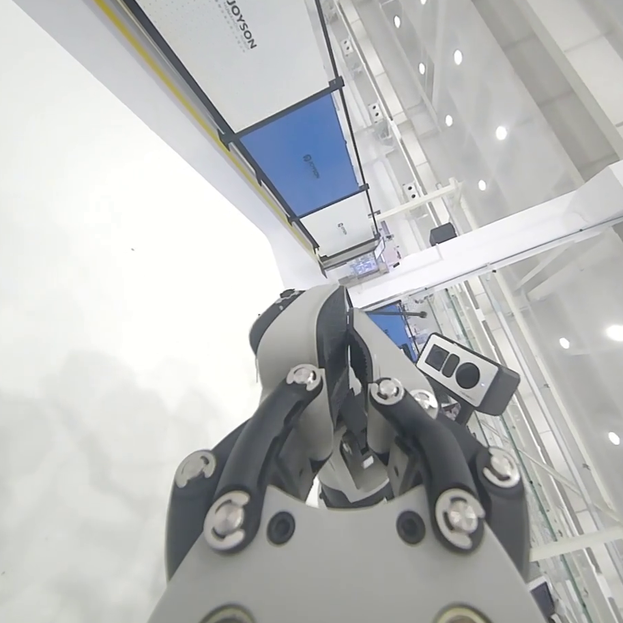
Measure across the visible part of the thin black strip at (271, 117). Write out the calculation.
Actual span ≈ 79.9 cm
Edges: (228, 140), (342, 81)
Span in the image = √((342 - 228)² + (140 - 81)²) = 128 px
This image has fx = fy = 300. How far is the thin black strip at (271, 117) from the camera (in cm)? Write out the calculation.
Distance from the camera = focal length · actual span / span in the image = 300 · 79.9 / 128 = 187.3 cm
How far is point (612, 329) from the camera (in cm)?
319.3
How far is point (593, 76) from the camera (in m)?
2.686
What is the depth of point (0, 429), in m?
0.166
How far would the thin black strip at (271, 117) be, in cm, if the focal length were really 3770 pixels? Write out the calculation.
Distance from the camera = focal length · actual span / span in the image = 3770 · 79.9 / 128 = 2353.3 cm
